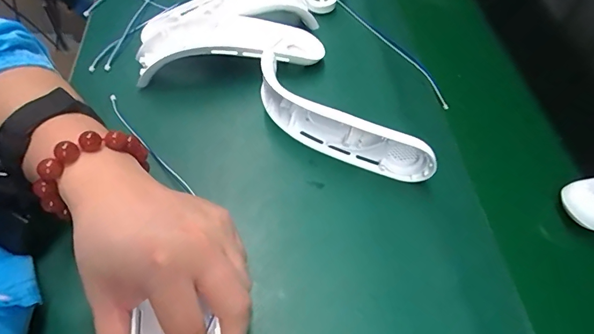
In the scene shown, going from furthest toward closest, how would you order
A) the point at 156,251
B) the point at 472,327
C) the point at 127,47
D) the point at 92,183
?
the point at 127,47, the point at 472,327, the point at 92,183, the point at 156,251

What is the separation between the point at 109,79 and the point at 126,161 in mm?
183

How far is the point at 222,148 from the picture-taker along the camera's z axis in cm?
40.1

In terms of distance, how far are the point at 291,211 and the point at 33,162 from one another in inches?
7.91

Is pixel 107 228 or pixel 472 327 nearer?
pixel 107 228

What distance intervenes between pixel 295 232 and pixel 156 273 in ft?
0.518

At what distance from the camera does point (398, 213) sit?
0.353 m

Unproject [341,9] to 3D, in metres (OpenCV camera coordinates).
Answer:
(0.059, -0.210, 0.521)

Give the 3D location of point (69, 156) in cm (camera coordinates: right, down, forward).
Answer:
(-14.5, -0.7, 25.9)

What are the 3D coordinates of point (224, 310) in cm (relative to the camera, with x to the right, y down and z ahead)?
(-4.3, 8.5, 23.8)

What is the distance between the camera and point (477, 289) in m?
0.308

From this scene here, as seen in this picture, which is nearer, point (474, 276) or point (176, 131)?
point (474, 276)

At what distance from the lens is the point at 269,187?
377 mm

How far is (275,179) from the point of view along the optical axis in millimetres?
378

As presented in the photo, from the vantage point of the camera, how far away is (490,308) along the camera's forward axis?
299mm

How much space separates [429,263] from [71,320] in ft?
0.900

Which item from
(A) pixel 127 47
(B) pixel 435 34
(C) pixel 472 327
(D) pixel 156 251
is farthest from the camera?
(B) pixel 435 34

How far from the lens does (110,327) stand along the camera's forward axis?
0.230m

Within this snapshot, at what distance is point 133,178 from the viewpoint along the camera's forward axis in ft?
0.879

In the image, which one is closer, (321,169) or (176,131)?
(321,169)

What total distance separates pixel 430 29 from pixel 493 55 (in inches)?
4.41

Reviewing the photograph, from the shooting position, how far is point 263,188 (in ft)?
1.235

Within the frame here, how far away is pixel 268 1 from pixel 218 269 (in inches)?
13.54
